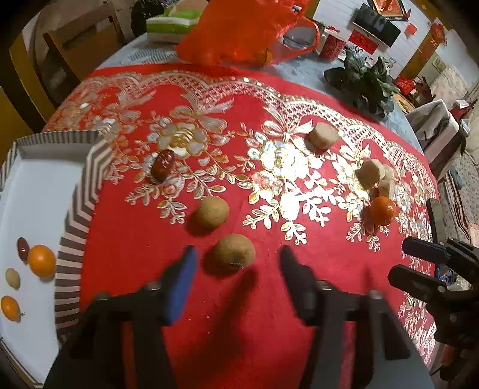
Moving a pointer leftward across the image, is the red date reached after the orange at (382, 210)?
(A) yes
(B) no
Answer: (A) yes
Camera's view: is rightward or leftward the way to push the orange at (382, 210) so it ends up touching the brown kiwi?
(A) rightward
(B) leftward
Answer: (B) leftward
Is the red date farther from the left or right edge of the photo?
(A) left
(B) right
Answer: (B) right
